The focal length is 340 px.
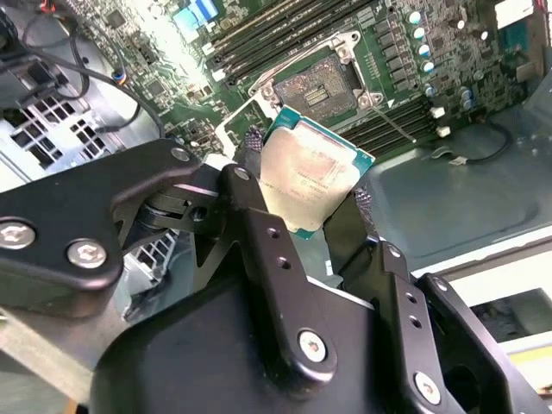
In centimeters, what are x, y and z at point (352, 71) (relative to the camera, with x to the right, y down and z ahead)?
(6.5, -11.2, 28.6)

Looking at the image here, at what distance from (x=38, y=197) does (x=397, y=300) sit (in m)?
0.086

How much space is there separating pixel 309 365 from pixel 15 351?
2.04 inches

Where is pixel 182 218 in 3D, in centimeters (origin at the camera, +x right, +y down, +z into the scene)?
(-2.8, 0.4, 10.3)

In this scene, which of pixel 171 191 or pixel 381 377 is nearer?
pixel 381 377

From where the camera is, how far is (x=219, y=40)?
0.271 meters

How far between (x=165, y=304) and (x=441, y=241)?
0.257 meters

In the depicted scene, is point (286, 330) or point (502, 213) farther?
point (502, 213)

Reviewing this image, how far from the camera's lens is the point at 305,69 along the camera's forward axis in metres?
0.285

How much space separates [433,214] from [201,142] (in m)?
0.212

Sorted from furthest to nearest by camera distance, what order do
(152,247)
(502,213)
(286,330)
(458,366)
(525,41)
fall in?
1. (152,247)
2. (525,41)
3. (502,213)
4. (458,366)
5. (286,330)

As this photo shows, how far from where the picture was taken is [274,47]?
10.86 inches

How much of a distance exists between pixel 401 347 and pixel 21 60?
28.7 cm

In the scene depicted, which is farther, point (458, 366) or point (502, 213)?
point (502, 213)

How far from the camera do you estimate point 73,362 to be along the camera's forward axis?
5.6 centimetres

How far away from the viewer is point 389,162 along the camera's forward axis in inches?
13.10

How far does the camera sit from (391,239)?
25.9cm

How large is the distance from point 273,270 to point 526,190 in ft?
0.772

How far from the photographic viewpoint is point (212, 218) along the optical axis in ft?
0.351

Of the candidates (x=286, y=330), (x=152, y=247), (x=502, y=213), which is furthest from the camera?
(x=152, y=247)

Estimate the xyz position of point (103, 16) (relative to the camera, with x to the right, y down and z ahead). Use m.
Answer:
(-0.136, -0.150, 0.269)

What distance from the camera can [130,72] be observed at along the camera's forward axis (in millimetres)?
293

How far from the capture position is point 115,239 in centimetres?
6.7
